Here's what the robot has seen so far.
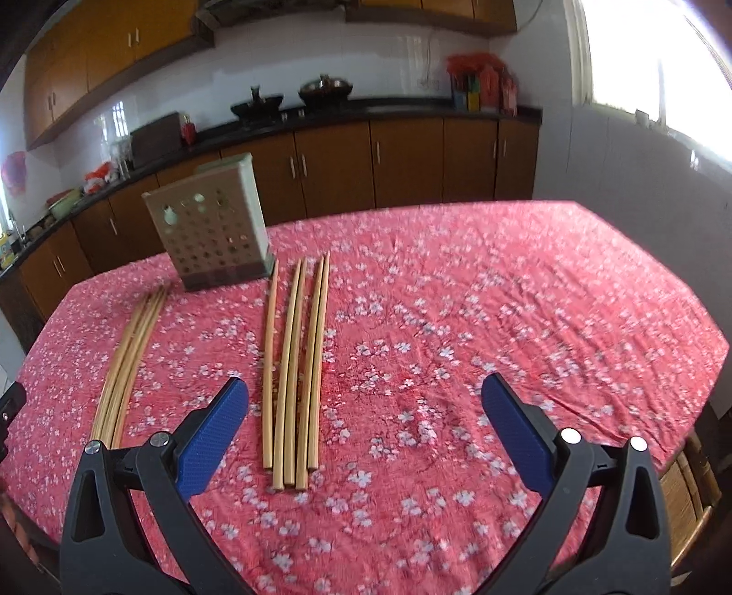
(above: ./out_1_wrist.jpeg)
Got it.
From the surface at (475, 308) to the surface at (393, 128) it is 1304 millimeters.
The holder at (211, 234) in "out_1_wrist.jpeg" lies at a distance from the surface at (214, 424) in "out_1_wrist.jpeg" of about 261 millimeters.
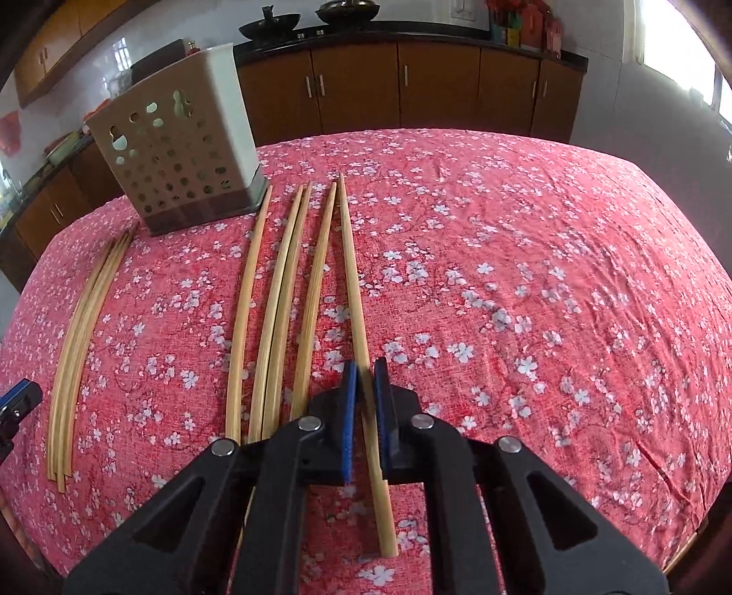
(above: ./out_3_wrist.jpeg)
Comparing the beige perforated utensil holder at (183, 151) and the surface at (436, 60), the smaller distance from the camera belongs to the beige perforated utensil holder at (183, 151).
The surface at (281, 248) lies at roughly 175 millimeters from the camera.
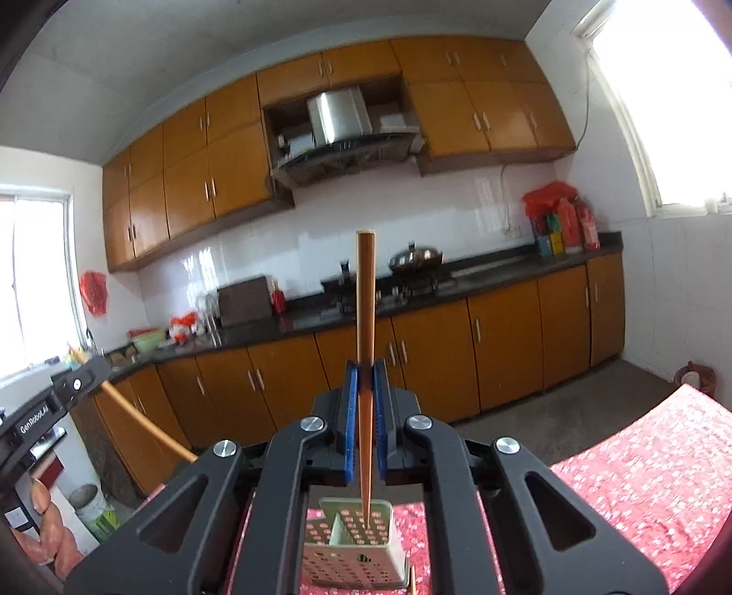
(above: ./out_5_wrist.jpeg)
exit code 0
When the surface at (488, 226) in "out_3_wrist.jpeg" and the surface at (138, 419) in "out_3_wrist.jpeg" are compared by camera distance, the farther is the surface at (488, 226) in "out_3_wrist.jpeg".
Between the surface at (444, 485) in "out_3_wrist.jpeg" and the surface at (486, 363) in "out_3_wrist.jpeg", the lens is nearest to the surface at (444, 485) in "out_3_wrist.jpeg".
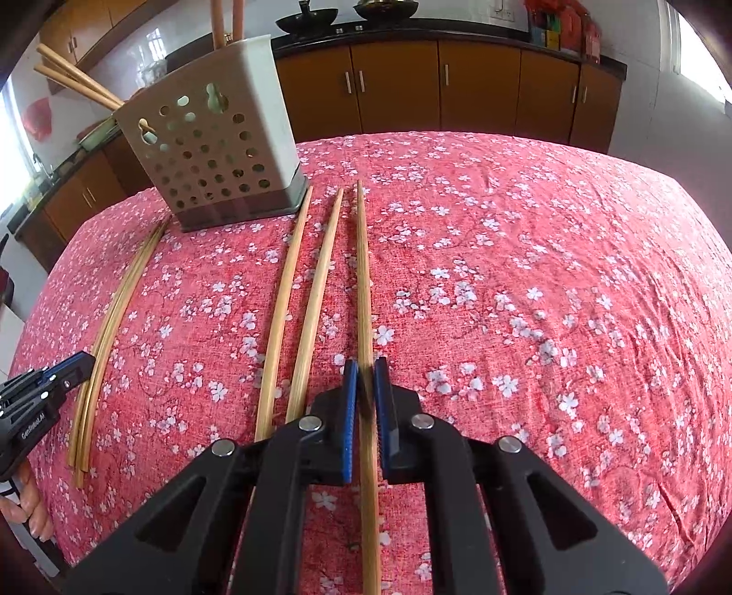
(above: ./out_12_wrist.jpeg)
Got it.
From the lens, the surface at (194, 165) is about 171 millimeters away.
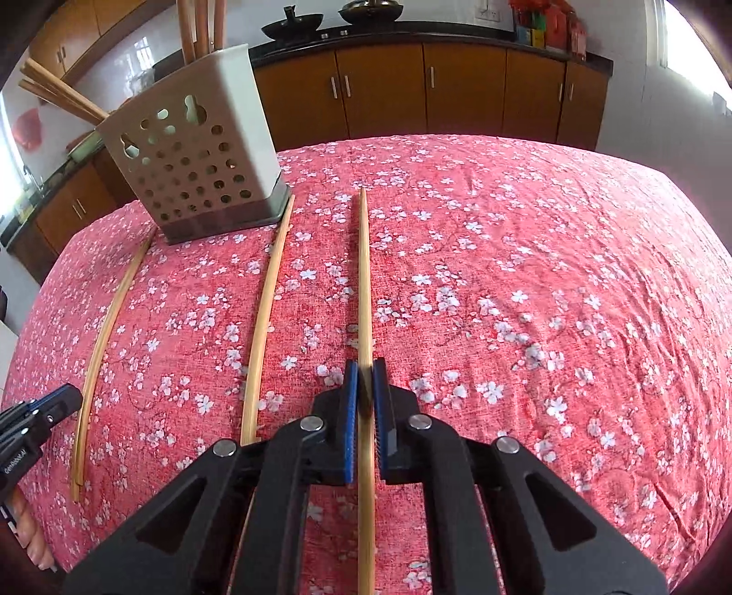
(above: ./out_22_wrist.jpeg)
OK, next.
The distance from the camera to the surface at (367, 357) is 129 millimeters.
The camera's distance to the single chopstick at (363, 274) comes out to 162 millimeters.
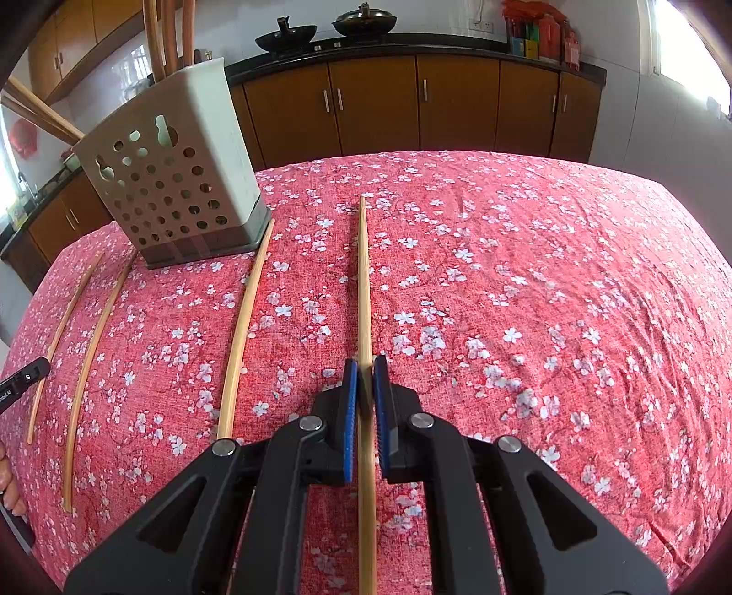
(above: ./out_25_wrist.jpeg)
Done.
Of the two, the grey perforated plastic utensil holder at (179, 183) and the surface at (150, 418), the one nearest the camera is the surface at (150, 418).
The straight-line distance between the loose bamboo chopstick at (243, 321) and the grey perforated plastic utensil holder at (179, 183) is 105 millimeters.
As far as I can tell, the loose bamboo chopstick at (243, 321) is 151 millimeters from the camera.
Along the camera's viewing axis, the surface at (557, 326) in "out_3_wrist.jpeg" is 134 millimeters out.
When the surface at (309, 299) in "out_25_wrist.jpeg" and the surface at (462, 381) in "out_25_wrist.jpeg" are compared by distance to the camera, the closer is the surface at (462, 381) in "out_25_wrist.jpeg".
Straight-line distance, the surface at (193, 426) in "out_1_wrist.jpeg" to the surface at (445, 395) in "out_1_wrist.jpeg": 165 millimeters.
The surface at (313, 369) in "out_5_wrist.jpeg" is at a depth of 1347 millimeters.
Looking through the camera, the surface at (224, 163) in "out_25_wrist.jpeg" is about 148 millimeters away.
